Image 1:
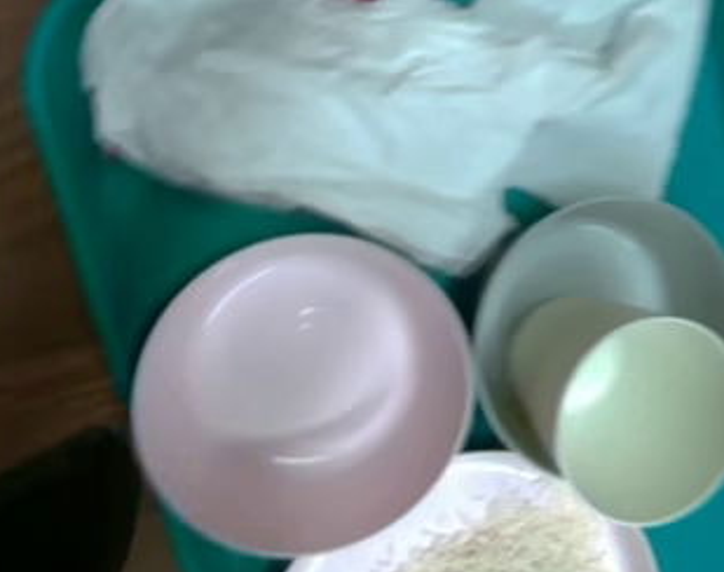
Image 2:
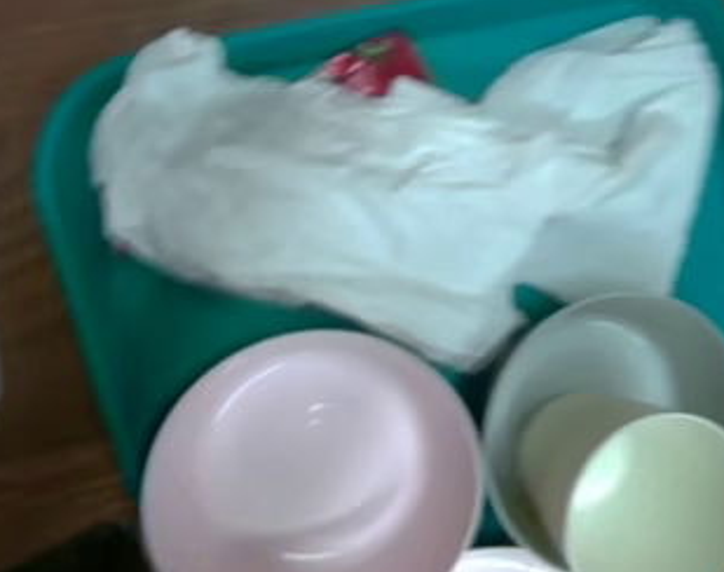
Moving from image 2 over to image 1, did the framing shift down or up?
Down.

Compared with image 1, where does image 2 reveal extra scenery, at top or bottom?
Top.

